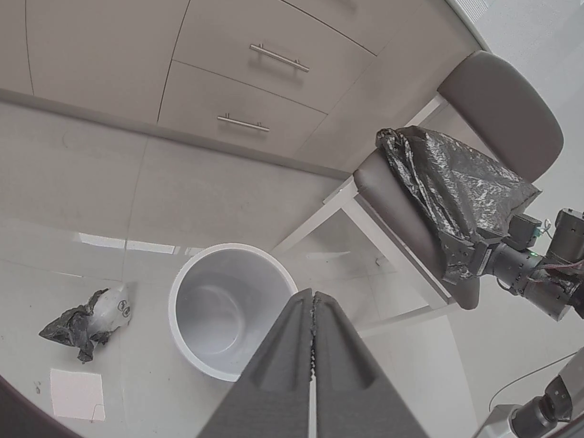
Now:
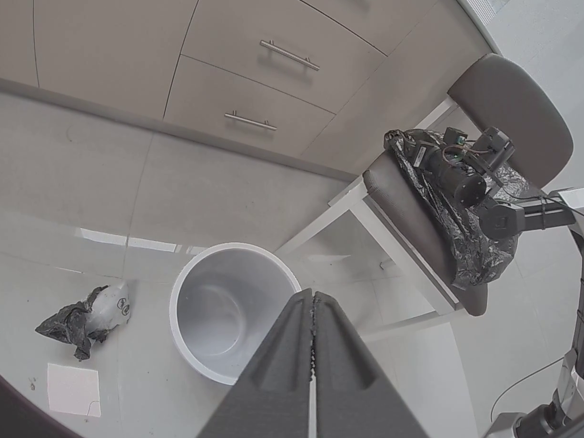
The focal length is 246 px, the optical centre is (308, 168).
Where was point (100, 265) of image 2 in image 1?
[99, 268]
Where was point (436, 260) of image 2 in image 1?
[427, 255]
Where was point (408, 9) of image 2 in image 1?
[395, 9]
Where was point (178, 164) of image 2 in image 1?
[173, 167]
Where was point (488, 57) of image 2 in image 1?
[476, 54]
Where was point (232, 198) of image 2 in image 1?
[227, 199]
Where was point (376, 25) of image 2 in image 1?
[364, 26]
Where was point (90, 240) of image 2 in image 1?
[89, 244]
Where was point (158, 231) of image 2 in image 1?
[155, 233]
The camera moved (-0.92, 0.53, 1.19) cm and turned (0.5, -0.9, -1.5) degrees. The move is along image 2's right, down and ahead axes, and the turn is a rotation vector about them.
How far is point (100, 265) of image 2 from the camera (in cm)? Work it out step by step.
Match in image 1: (99, 268)
Lens distortion: too large to triangulate
Estimated depth ≈ 43.0 cm
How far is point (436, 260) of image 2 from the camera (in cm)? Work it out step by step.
Match in image 1: (427, 255)
Lens distortion: too large to triangulate
Estimated depth ≈ 38.3 cm
